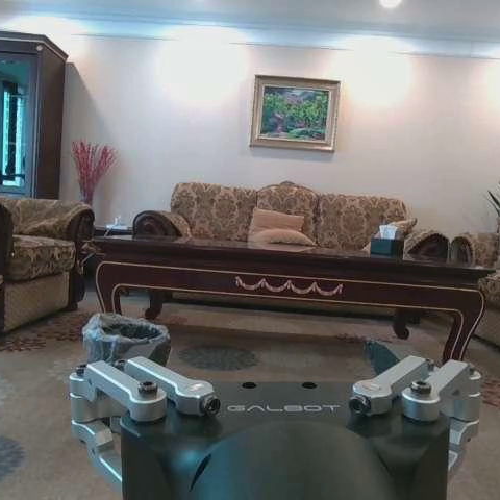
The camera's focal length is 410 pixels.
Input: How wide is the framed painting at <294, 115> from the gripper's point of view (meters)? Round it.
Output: 0.78
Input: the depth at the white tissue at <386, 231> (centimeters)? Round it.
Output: 209
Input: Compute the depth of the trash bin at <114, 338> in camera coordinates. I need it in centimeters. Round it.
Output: 113
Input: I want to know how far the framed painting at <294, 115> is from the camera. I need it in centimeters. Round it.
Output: 381
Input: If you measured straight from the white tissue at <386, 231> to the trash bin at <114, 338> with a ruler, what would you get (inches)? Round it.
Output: 58
